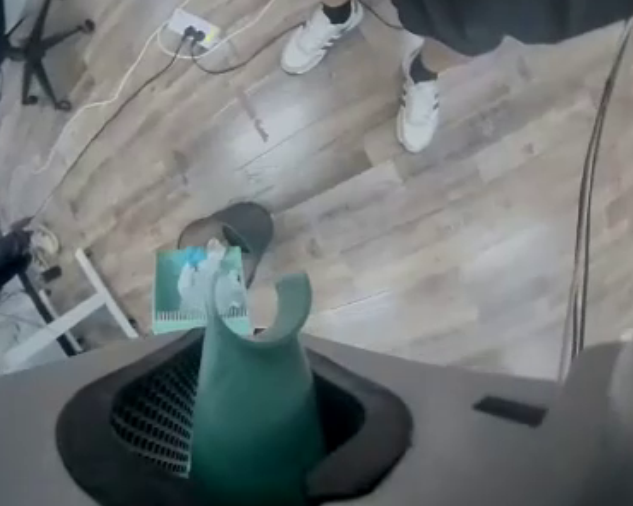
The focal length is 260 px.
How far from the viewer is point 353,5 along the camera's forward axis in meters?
0.529

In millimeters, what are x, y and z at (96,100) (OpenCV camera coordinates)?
(-910, -651, 706)

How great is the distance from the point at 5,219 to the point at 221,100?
7.371 feet

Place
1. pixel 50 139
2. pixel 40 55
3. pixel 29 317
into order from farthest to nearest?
pixel 29 317 > pixel 50 139 > pixel 40 55

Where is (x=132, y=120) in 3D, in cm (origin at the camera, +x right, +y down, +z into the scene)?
(-69.6, -51.5, 74.2)

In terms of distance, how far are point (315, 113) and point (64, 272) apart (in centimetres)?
179.9

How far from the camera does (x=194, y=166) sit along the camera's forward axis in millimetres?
807

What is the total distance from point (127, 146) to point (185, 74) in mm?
399

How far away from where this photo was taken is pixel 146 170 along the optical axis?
826mm

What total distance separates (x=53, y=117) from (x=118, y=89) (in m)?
0.555

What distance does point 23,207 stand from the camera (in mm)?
1025

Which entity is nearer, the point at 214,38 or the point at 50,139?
the point at 214,38

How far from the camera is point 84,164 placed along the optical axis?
0.842 metres

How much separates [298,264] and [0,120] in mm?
2279

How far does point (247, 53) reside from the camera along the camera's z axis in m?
0.644

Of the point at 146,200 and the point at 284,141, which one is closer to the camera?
the point at 284,141

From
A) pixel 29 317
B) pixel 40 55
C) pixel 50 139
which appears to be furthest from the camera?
pixel 29 317

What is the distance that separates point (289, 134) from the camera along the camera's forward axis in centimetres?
74.9

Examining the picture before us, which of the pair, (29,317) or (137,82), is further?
(29,317)

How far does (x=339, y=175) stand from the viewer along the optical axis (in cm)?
79.3

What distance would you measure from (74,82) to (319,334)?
62.77 inches

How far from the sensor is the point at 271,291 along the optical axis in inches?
39.08

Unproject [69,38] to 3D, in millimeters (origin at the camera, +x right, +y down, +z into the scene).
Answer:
(-1091, -1005, 567)
